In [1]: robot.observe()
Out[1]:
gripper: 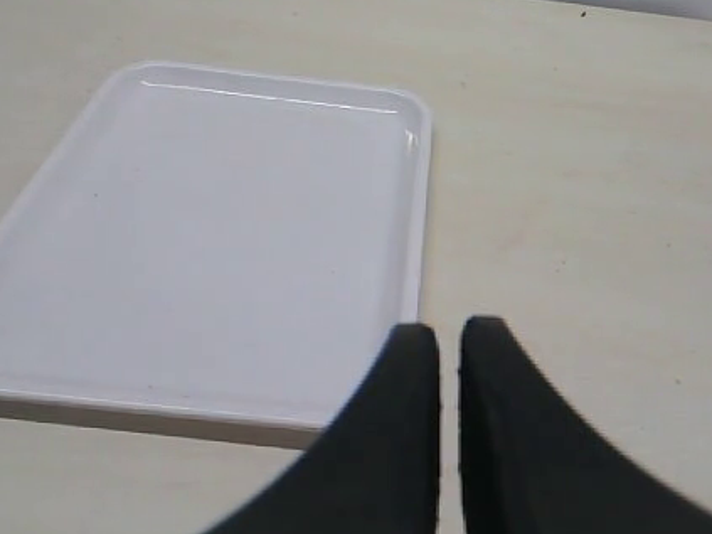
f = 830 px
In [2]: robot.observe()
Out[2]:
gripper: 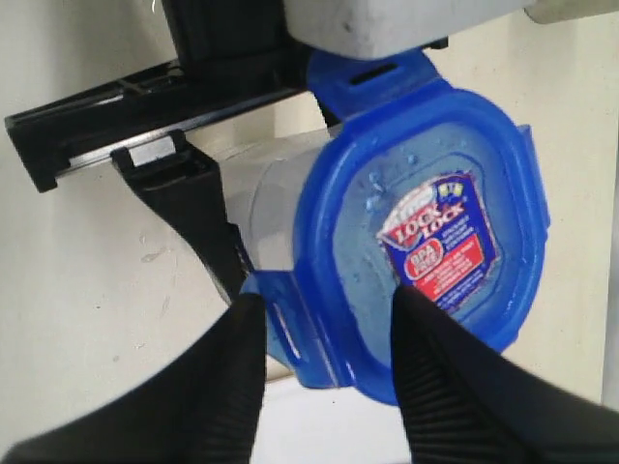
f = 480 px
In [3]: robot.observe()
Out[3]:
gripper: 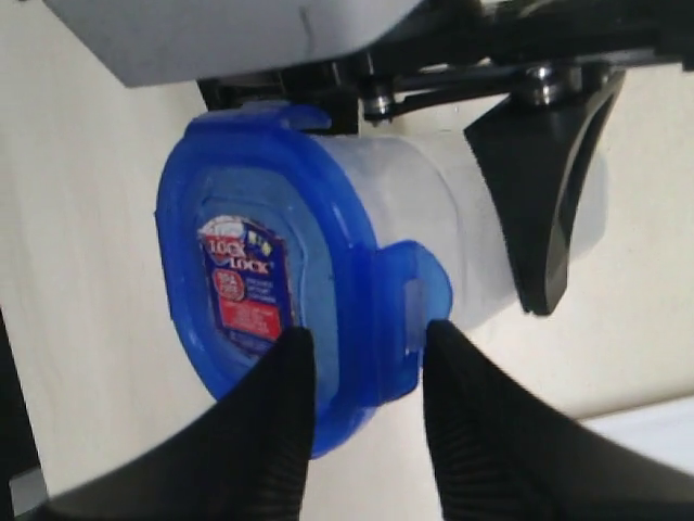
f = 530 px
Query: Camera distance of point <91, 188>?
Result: 0.270 metres
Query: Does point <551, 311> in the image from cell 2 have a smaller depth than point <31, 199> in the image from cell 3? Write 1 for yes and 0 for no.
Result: 0
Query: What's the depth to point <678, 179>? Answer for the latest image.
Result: 0.263 metres
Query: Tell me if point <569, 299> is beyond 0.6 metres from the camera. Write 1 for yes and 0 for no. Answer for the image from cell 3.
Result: 0
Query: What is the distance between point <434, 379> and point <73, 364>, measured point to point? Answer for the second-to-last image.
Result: 0.213 metres
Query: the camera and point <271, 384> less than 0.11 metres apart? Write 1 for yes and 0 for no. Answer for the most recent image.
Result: 1
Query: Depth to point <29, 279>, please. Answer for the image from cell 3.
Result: 0.274 metres
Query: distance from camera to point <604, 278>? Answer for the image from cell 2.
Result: 0.454 metres
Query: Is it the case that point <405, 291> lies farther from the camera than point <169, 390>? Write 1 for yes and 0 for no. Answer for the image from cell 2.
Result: 1
